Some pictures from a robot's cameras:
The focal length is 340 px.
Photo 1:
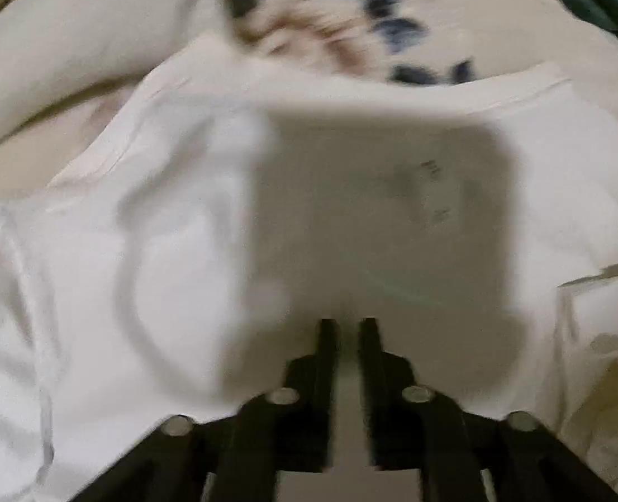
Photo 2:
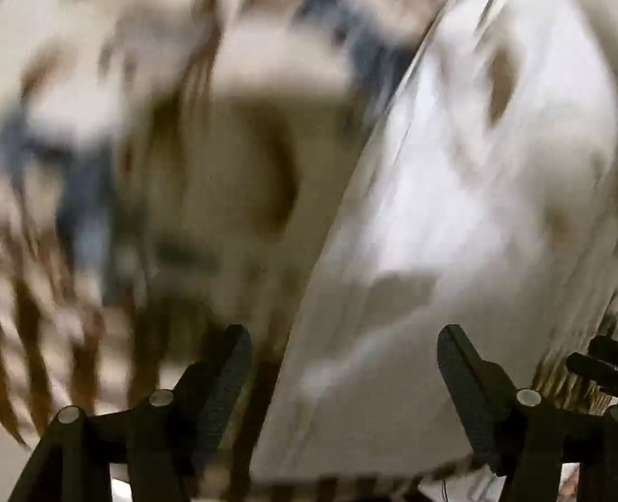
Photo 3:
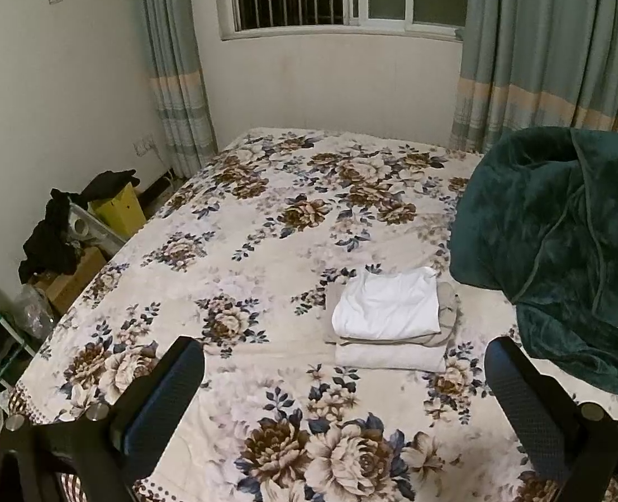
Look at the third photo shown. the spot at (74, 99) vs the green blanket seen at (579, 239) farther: spot at (74, 99)
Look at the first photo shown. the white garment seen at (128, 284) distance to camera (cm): 14.0
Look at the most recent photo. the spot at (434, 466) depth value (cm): 54.6
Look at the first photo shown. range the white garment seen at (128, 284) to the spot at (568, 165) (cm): 22.7
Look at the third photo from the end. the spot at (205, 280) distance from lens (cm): 14.0
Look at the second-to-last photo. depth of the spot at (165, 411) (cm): 7.4
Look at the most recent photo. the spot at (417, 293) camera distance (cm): 68.2
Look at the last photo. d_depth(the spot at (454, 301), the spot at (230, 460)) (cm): 10.6
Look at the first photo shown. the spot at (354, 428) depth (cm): 12.4
